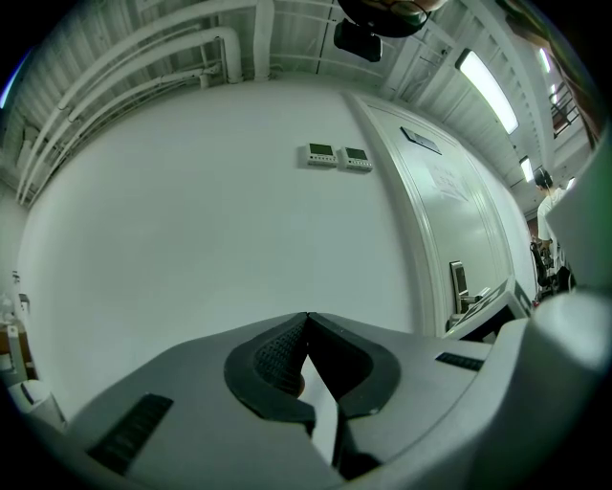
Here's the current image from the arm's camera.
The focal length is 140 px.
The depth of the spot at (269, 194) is 32 centimeters.
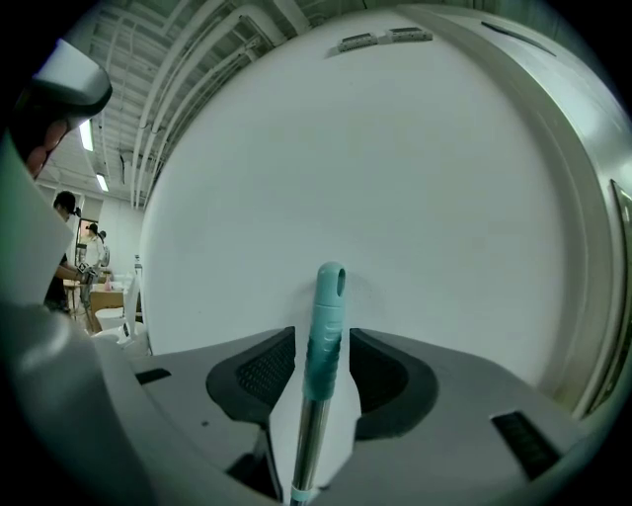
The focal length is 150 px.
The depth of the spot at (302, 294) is 13 centimeters.
